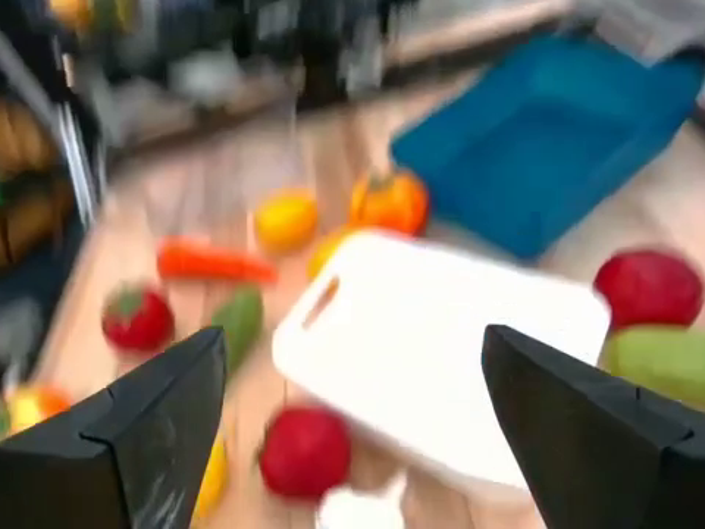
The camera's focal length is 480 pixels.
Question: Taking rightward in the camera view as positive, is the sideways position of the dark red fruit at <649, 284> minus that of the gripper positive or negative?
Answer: positive

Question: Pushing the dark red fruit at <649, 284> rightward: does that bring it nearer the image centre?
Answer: no

